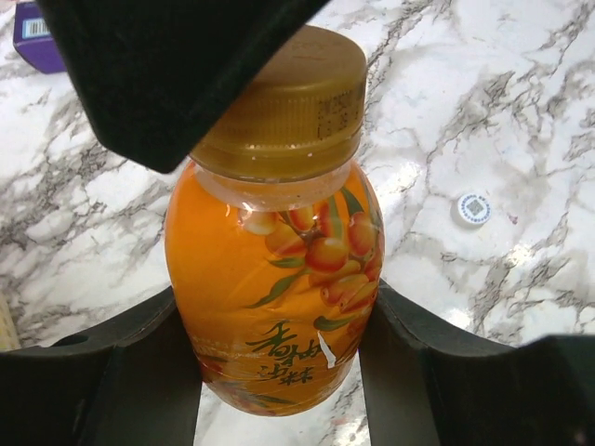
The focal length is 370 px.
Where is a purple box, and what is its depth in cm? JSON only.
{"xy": [33, 42], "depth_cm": 32.0}
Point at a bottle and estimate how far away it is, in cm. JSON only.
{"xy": [275, 236], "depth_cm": 7.7}
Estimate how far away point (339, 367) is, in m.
0.110
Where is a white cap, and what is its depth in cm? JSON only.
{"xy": [471, 209], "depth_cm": 30.1}
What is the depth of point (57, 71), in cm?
35.2
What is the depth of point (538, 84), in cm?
35.0
